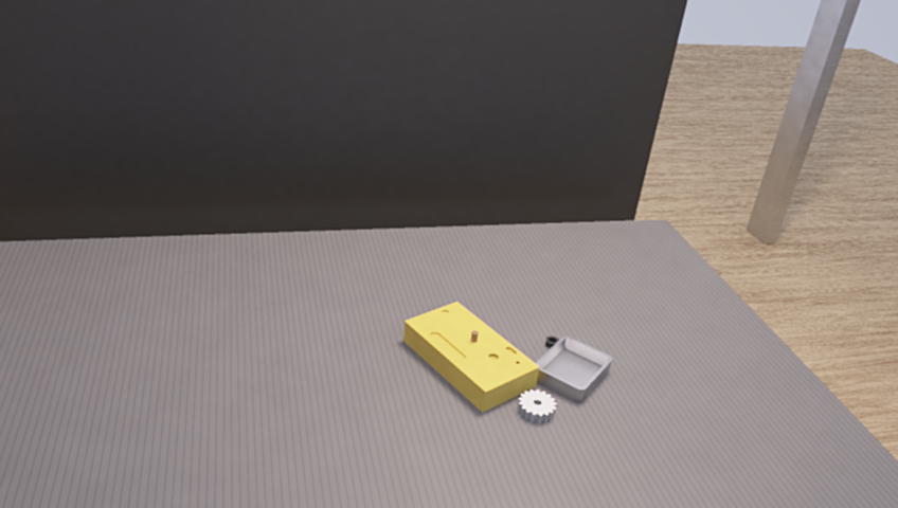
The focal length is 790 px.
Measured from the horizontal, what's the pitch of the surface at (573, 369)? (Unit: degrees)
approx. 0 deg
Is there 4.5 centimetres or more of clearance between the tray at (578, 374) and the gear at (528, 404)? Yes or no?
no
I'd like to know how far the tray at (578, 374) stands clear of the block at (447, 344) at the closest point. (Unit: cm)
approx. 0.6 centimetres
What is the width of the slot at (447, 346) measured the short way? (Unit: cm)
approx. 1.6 centimetres
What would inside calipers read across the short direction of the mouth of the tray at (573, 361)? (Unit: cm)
approx. 7.2 centimetres
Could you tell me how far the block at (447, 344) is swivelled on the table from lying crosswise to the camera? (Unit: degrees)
approx. 52 deg
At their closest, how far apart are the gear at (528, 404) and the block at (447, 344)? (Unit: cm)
approx. 1.2 centimetres
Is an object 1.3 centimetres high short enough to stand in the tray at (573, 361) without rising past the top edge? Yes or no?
yes
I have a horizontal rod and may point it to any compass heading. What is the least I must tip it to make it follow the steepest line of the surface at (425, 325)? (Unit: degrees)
approx. 0 deg
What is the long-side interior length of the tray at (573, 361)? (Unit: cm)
approx. 9.1 centimetres
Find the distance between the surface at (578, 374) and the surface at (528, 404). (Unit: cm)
approx. 12.0 centimetres
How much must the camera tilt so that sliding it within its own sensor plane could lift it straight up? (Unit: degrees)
approx. 31 deg
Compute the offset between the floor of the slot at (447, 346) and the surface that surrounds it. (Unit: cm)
approx. 0.3 centimetres
